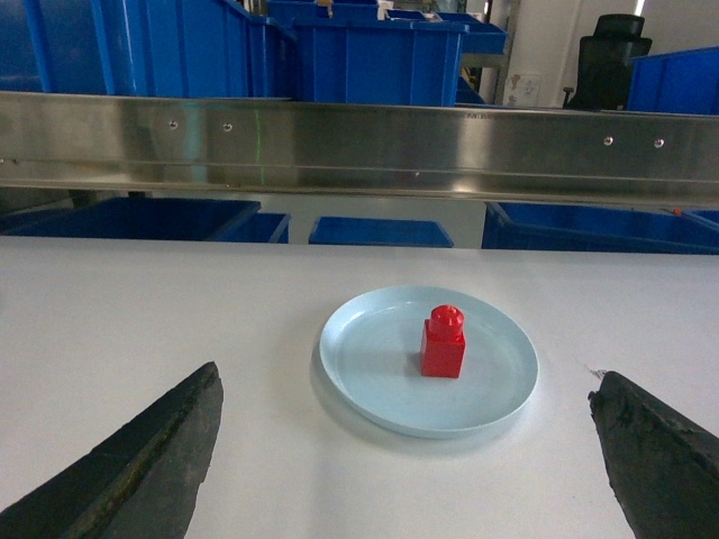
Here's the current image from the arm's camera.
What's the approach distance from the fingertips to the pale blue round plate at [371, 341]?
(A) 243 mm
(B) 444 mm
A
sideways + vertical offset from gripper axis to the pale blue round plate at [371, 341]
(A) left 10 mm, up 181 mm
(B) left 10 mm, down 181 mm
B
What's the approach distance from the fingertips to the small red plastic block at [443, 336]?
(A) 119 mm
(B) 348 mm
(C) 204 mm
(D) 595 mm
C
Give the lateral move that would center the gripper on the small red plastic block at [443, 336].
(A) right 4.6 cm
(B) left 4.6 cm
A
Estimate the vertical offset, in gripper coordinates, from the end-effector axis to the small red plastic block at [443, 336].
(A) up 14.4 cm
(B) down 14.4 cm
B
